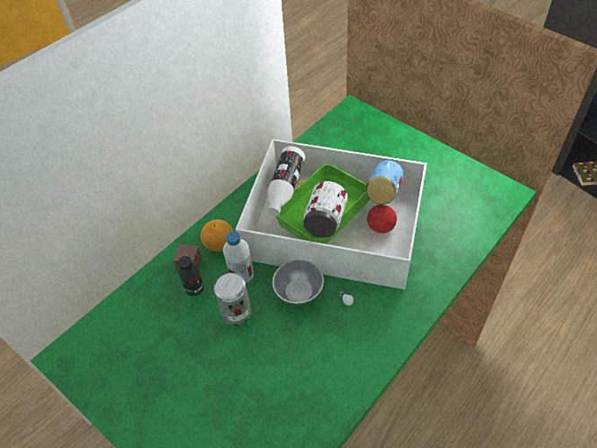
1. Depth estimate for the bottle at column 284, row 179, please.
4.6 ft
2. Give me the depth of the bowl at column 298, row 282.
4.5 ft
3. Does the camera see the point at column 396, row 150 from a shorter distance than the point at column 290, row 177?
no
4. Which one's further back, the point at column 261, row 188 or the point at column 362, row 112?
the point at column 362, row 112
5. Please tell me the depth of the jar at column 325, row 209 as seen from the camera.
4.2 ft
6. Quick one: the point at column 229, row 236 or the point at column 266, row 197, which is farther out from the camera?
the point at column 266, row 197
7. Depth of the point at column 381, row 212 from the viewer?
4.5 ft
